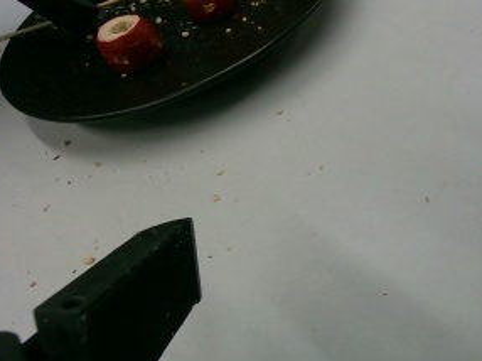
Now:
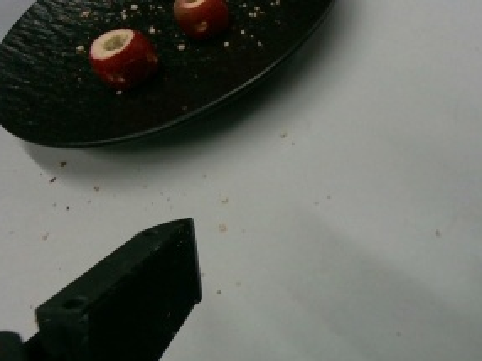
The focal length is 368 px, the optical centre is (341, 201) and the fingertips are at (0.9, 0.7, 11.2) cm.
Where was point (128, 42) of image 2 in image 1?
[134, 26]
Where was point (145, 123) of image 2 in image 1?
[146, 99]
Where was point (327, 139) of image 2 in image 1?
[322, 115]
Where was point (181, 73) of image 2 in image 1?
[183, 57]
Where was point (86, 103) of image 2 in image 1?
[92, 84]
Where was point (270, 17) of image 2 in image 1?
[271, 5]
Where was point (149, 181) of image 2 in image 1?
[148, 156]
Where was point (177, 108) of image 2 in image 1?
[177, 85]
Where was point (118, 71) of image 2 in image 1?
[123, 54]
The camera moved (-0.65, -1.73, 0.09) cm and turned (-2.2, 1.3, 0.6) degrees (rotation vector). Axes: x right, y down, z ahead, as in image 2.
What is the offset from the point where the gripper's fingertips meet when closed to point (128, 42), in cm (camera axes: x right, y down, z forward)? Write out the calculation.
Match in image 1: (134, 26)
Lens distortion: small
Corrected for the turn = (134, 26) rotated by (2.2, -1.3, -0.6) degrees = (117, 8)
Disparity in y = 8 - 42 = -34 px
Pixels from centre = 8 - 201 = -193 px
Depth = (focal length * move down - pixels from centre * move ahead) / disparity = (368 * (-1.73) - (-193) * 0.09) / (-34) = (-636.64 - (-17.37)) / (-34) = -619.27 / (-34) = 18.2 cm
Right of the camera: about -10.6 cm
Down from the camera: about -8.0 cm
Offset = (right, down, depth) - fingertips = (-10.6, -8.0, 18.2) - (0.9, 0.7, 11.2) = (-11.5, -8.7, 7.0) cm
Between the fingers? no
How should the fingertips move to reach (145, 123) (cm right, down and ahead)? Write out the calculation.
Match in image 1: (146, 99)
Lens distortion: small
Corrected for the turn = (146, 99) rotated by (2.2, -1.3, -0.6) degrees = (132, 84)
Disparity in y = 84 - 123 = -39 px
Pixels from centre = 84 - 201 = -117 px
Depth = (focal length * move down - pixels from centre * move ahead) / disparity = (368 * (-1.73) - (-117) * 0.09) / (-39) = (-636.64 - (-10.53)) / (-39) = -626.11 / (-39) = 16.1 cm
Right of the camera = (x - centre x) * depth / focal length = (145 - 341) * 16.1 / 368 = -8.6 cm
Down from the camera = (y - centre y) * depth / focal length = (123 - 201) * 16.1 / 368 = -3.4 cm
Offset = (right, down, depth) - fingertips = (-8.6, -3.4, 16.1) - (0.9, 0.7, 11.2) = (-9.5, -4.1, 4.9) cm
Between the fingers? no
